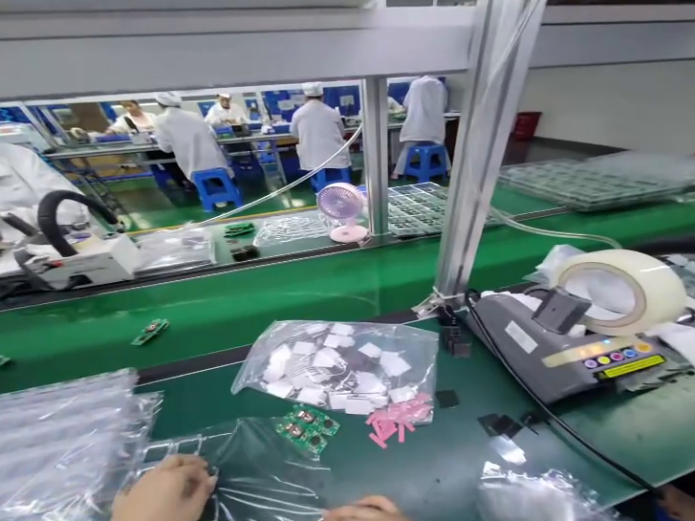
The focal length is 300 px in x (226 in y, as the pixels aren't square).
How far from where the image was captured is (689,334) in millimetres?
314

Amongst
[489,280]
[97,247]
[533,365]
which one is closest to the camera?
[533,365]

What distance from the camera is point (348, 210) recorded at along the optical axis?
773mm

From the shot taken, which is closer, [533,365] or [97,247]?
[533,365]

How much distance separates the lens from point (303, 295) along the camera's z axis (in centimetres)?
98.1

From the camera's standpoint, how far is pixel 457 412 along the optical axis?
36.8 centimetres

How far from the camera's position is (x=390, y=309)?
1.026 m

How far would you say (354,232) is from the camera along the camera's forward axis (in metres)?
0.844

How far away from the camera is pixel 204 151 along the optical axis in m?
3.239

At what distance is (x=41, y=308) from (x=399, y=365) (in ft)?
2.637

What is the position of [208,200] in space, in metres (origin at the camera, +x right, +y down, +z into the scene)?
(-1.473, -0.833, 3.435)

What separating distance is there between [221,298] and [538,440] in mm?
882

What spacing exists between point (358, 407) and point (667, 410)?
0.408 metres

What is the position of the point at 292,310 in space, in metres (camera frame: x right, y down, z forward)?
(-0.188, 0.232, 1.038)

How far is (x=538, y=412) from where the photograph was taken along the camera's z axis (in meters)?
0.356

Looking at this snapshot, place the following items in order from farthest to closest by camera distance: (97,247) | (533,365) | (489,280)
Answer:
(489,280), (97,247), (533,365)

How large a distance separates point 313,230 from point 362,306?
375mm

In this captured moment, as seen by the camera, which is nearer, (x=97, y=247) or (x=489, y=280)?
(x=97, y=247)

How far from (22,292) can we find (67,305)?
5.19 inches

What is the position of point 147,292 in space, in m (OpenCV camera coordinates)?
(-0.560, 0.122, 0.882)

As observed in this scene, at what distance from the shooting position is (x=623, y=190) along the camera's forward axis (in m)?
0.995

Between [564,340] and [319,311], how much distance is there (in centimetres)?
80.5
